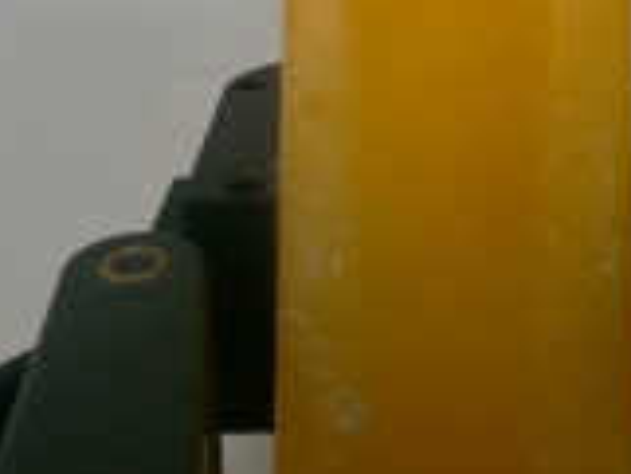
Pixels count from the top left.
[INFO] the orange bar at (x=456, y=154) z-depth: 74 mm
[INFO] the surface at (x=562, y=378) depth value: 74 mm
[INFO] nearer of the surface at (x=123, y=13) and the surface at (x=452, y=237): the surface at (x=452, y=237)
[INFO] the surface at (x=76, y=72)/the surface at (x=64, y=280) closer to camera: the surface at (x=64, y=280)
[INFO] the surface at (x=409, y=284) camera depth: 75 mm
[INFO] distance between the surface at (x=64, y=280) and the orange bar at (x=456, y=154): 36 mm
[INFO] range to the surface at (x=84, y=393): 64 mm
